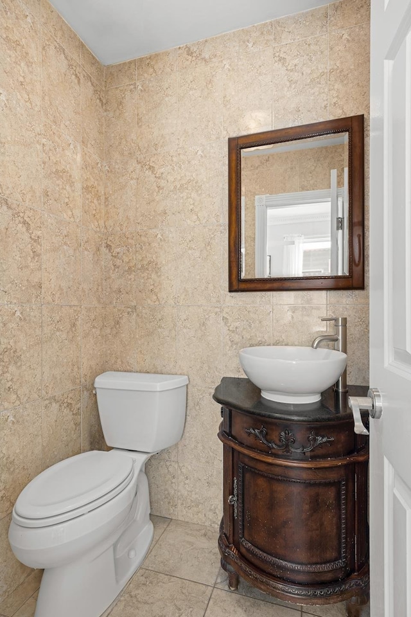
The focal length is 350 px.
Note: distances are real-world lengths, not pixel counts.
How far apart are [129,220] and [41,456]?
124cm

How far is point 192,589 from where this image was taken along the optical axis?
1.41 metres

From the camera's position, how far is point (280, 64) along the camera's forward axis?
5.38 feet

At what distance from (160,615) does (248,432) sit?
2.49 ft

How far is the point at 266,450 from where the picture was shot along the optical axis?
122 centimetres

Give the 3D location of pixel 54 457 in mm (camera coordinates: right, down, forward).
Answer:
(-693, 684, 1593)

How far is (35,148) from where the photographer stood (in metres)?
1.50

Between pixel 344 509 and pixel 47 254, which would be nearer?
pixel 344 509

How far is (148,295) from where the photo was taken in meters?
1.88

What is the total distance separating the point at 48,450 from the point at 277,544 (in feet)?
3.38

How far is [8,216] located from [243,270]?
103 cm

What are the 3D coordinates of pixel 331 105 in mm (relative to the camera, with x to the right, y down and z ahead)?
(564, -910, 1562)

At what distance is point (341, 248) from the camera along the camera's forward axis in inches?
60.7

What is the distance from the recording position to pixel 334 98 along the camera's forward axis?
1556 mm

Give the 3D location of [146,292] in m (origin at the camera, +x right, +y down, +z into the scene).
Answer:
(-0.32, -0.09, 1.89)

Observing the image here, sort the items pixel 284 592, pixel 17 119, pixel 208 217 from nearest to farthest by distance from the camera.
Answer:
pixel 284 592
pixel 17 119
pixel 208 217

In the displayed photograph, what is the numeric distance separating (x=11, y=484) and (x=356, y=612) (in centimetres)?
136

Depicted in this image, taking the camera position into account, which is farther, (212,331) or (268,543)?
(212,331)

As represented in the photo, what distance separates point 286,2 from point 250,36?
0.66 feet

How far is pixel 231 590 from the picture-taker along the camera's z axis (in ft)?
4.60

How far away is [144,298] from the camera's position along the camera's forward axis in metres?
1.89

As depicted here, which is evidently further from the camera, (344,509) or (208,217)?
(208,217)

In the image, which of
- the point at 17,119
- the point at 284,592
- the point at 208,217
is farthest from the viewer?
the point at 208,217
